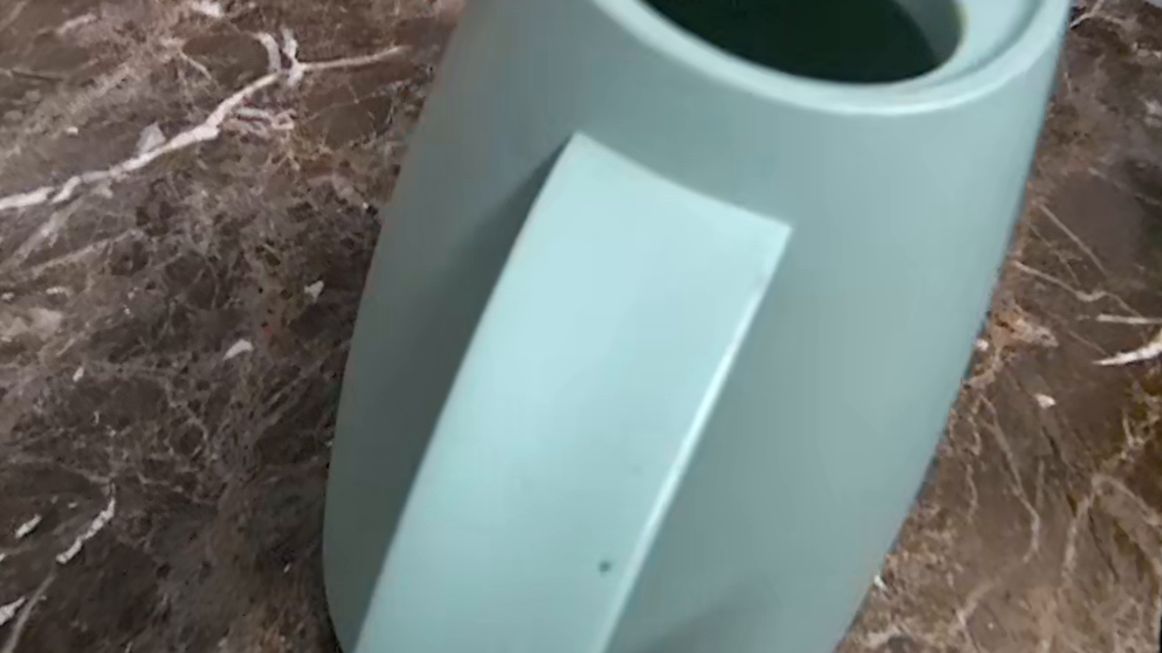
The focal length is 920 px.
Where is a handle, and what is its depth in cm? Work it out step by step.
Pixel: (561, 519)
Edges: (408, 497), (629, 595)
Apparent size = sqrt((629 - 408)^2 + (595 - 497)^2) = 242 px
Physical size ≈ 2.4 cm
Depth = focal length * physical size / apparent size = 920 * 2.4 / 242 = 9.1 cm
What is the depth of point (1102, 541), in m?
0.279
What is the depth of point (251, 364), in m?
0.260
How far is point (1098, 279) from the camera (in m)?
0.361
